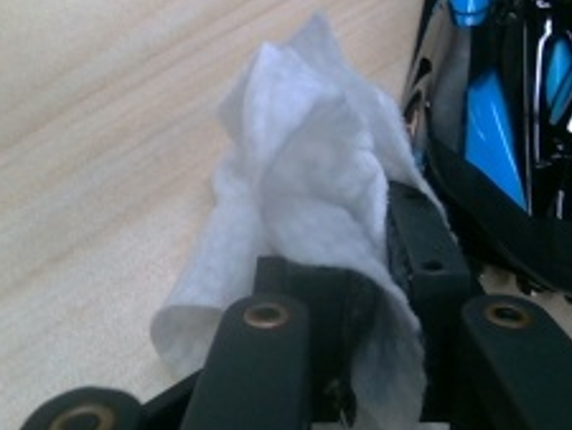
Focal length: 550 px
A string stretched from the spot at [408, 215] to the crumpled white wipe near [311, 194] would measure 0.6 inches.
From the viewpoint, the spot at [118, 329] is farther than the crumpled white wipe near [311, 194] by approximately 1.0 inches.
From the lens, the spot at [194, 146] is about 4.9 inches away.
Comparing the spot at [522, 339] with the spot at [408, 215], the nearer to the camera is the spot at [522, 339].
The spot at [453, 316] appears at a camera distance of 2.8 inches.
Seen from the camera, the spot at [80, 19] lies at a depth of 5.3 inches.
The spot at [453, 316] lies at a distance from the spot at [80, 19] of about 4.5 inches.
